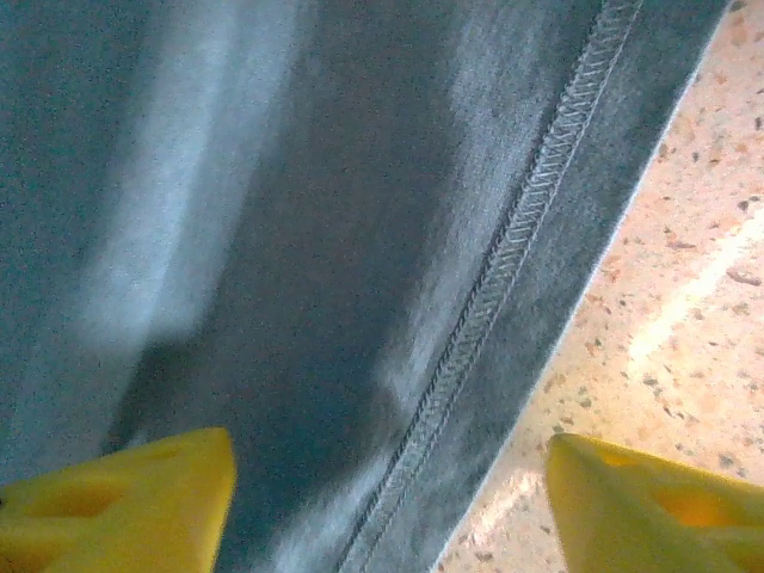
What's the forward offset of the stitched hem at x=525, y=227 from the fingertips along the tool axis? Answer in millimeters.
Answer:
roughly 26mm
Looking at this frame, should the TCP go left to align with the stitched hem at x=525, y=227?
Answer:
no
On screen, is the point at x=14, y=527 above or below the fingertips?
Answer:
below
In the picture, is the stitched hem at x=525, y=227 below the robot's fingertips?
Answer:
no
